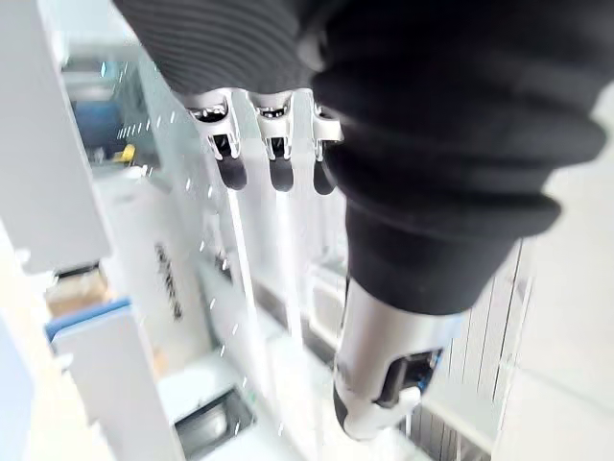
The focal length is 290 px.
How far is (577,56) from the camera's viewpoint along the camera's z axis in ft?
0.126

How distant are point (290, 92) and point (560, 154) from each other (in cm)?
6.2

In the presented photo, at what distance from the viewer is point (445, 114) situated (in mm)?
45

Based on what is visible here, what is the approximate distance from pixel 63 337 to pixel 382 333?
0.803 m

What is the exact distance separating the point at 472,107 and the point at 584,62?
0.015 metres

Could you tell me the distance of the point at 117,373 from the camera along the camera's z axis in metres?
0.728

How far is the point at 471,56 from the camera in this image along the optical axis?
41 mm

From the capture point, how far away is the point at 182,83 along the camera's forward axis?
0.066 meters

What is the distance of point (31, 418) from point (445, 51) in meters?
0.494

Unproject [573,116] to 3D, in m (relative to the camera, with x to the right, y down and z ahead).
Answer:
(0.039, -0.018, 0.044)

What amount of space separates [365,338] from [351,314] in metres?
0.031

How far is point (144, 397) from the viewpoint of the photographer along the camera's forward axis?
2.560 feet

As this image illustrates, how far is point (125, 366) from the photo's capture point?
734 millimetres

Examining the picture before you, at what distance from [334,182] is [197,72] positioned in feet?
0.123

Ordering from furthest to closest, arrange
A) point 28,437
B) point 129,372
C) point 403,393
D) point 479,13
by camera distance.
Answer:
1. point 129,372
2. point 28,437
3. point 403,393
4. point 479,13

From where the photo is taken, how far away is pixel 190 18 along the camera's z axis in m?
0.047

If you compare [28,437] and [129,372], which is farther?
[129,372]

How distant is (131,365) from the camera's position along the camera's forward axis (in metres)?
0.742

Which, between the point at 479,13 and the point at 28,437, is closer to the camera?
the point at 479,13

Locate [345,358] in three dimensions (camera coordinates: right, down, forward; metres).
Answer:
(0.012, 0.048, 0.118)

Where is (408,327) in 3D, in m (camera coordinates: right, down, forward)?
(0.023, 0.022, 0.073)

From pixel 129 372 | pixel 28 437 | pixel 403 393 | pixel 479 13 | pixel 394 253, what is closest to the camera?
pixel 479 13
